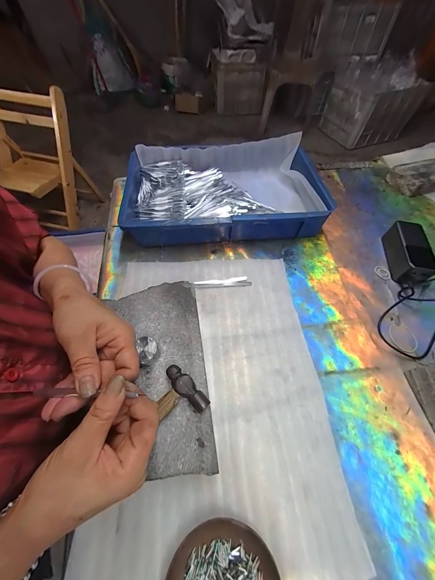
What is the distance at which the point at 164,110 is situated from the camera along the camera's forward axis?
2280 mm

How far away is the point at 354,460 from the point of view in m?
0.286

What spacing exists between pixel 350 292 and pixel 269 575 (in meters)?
0.408

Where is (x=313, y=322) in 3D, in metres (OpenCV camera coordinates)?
(0.171, 0.058, 0.389)

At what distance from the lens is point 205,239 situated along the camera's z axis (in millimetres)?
487

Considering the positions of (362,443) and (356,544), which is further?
(362,443)

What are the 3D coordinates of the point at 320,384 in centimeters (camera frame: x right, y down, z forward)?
(15.8, 14.4, 33.6)

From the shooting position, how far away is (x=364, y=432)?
0.305 meters

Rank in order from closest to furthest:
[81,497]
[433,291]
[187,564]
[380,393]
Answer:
1. [81,497]
2. [187,564]
3. [380,393]
4. [433,291]

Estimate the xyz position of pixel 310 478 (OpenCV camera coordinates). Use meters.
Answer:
(0.114, 0.231, 0.271)

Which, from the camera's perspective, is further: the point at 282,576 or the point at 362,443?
the point at 362,443

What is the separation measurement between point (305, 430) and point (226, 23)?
112.56 inches

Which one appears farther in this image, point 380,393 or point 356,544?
point 380,393

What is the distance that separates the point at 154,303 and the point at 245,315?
0.519 ft

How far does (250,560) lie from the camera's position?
0.233 m

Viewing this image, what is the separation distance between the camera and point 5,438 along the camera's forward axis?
0.191 meters

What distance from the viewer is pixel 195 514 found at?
250 millimetres

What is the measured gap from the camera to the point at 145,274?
44.2 cm

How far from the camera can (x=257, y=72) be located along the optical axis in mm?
1841

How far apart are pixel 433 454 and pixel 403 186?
2.045 ft

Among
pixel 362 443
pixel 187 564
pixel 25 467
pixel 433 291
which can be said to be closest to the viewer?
pixel 25 467

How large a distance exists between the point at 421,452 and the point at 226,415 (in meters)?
0.264

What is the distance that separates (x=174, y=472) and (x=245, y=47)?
2719 millimetres
